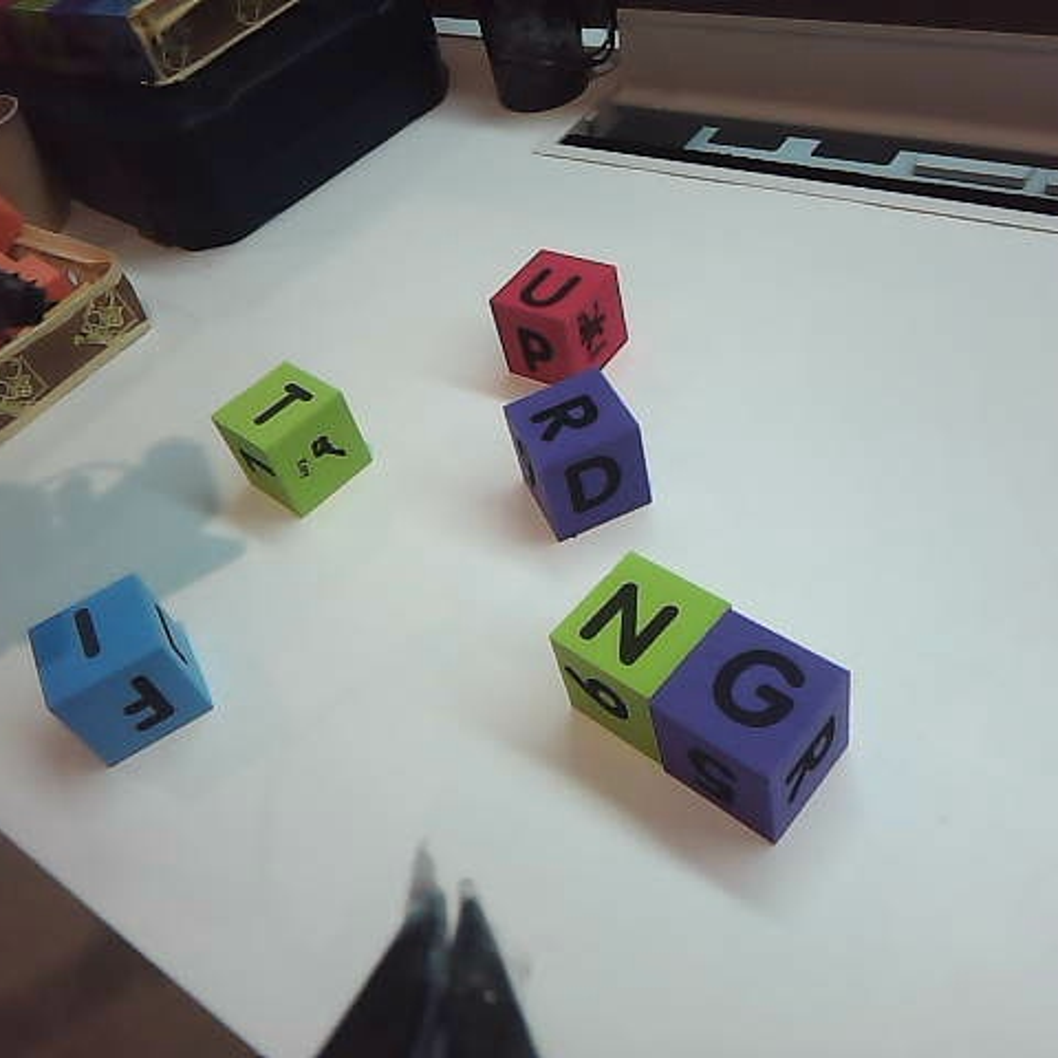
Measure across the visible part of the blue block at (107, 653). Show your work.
True size ≈ 6.8 cm
Opposite edges: (80, 603), (154, 739)
Apparent size = √((154 − 80)² + (739 − 603)²) = 155 px
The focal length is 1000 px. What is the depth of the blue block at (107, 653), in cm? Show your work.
Depth = focal length × true size / apparent size = 1000 × 6.8 / 155 = 43.9 cm
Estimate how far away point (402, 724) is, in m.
0.43
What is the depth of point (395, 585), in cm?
48.5
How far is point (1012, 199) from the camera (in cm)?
58.4
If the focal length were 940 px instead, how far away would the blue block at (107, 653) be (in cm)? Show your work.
Depth = focal length × true size / apparent size = 940 × 6.8 / 155 = 41.2 cm
